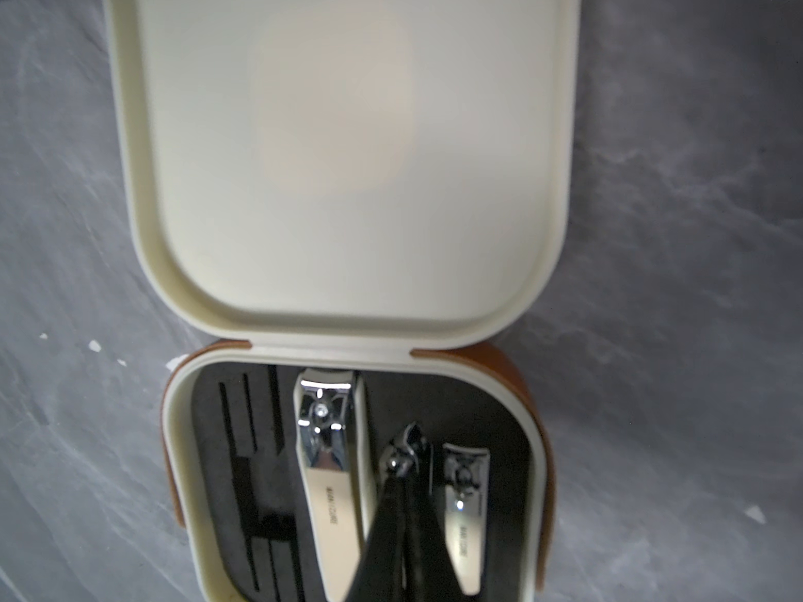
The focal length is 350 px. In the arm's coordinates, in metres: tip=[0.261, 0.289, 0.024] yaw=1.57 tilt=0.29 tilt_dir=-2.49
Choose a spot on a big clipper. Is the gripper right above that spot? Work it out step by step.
Big clipper: at (325, 477)
Where the gripper would land: (398, 458)
Error right in the image ≈ -0.014 m
Error up in the image ≈ 0.011 m, ignoring height (the point only appears below the landing spot because of the viewpoint)
Image right, in the arm's axes = (cos(yaw), sin(yaw)) = (cos(1.57), sin(1.57)) = (0.001, 1.000)
Image up, in the arm's axes = (-sin(yaw), cos(yaw)) = (-1.000, 0.001)
Move = error right × image right + error up × image up = -0.014 × (0.001, 1.000) + 0.011 × (-1.000, 0.001) = (-0.011, -0.014) m
Goal = tip + move = (0.261, 0.289) + (-0.011, -0.014) = (0.250, 0.275) m
Length of the move = √((-0.011)² + (-0.014)²) = 0.018 m
Lined up (within 0.02 m)? 0.018 < 0.02, so yes
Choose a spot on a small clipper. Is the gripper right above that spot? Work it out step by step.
Small clipper: at (462, 509)
Where the gripper would land: (398, 458)
Error right in the image ≈ 0.020 m
Error up in the image ≈ 0.003 m
Image right, in the arm's axes = (cos(yaw), sin(yaw)) = (cos(1.57), sin(1.57)) = (0.001, 1.000)
Image up, in the arm's axes = (-sin(yaw), cos(yaw)) = (-1.000, 0.001)
Move = error right × image right + error up × image up = 0.020 × (0.001, 1.000) + 0.003 × (-1.000, 0.001) = (-0.003, 0.020) m
Goal = tip + move = (0.261, 0.289) + (-0.003, 0.020) = (0.258, 0.309) m
Length of the move = √((-0.003)² + 0.020²) = 0.02022 m
Lined up (within 0.02 m)? 0.02022 ≥ 0.02, so no
